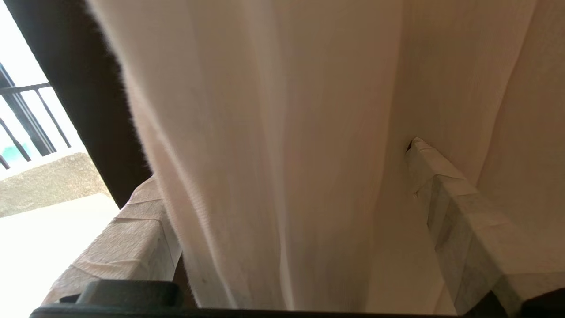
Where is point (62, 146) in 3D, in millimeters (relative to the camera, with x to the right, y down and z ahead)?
(-1373, -113, 1711)

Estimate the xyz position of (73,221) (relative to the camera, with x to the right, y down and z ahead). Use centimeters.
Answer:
(-101.4, 26.7, 133.3)

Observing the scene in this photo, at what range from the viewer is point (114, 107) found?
0.865ft

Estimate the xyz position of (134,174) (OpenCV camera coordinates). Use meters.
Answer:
(-0.161, 0.010, 0.300)

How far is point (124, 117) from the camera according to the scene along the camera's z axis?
27.0 centimetres

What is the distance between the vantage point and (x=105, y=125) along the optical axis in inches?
10.65

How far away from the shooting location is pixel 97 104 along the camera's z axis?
0.850 feet

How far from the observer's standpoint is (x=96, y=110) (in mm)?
262

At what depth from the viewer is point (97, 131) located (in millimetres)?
272

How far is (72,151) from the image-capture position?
5.310ft

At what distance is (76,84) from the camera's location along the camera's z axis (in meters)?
0.25

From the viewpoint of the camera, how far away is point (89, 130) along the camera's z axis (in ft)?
0.89
